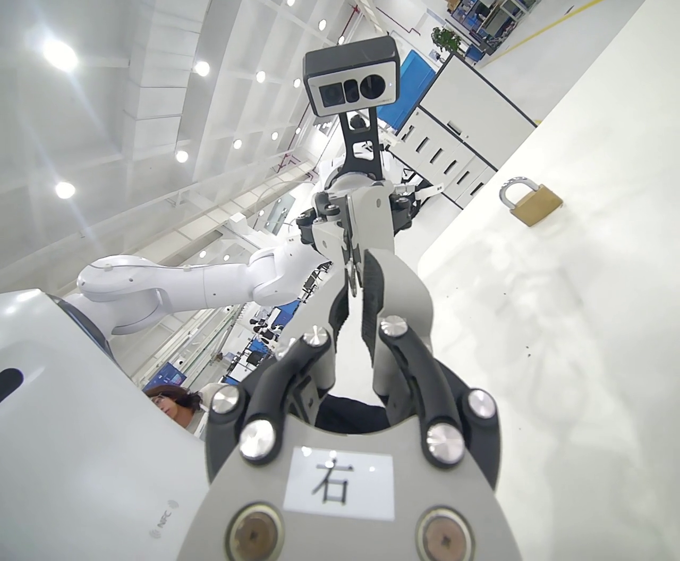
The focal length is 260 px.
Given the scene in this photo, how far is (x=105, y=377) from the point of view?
312mm

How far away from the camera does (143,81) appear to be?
9.496ft

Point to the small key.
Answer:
[353,278]

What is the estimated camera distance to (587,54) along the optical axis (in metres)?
1.80

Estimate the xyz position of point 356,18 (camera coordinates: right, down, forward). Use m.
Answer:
(0.289, -5.814, 5.561)

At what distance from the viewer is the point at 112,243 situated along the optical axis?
3.89 metres

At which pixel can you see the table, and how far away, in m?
[531,345], 0.215 m

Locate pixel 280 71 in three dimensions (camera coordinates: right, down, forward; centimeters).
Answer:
(-125.4, -392.1, 487.0)

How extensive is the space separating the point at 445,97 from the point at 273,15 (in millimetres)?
4162

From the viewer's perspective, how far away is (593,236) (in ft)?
0.70

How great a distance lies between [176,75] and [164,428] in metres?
4.50

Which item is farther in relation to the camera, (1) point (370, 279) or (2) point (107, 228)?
(2) point (107, 228)

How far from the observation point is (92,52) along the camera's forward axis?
226.4cm

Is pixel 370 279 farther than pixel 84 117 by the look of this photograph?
No

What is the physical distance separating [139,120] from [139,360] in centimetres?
425.8

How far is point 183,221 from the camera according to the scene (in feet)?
16.41

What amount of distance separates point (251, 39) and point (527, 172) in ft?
17.35

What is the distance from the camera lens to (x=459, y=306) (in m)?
0.35

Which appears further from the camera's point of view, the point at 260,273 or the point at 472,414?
the point at 260,273
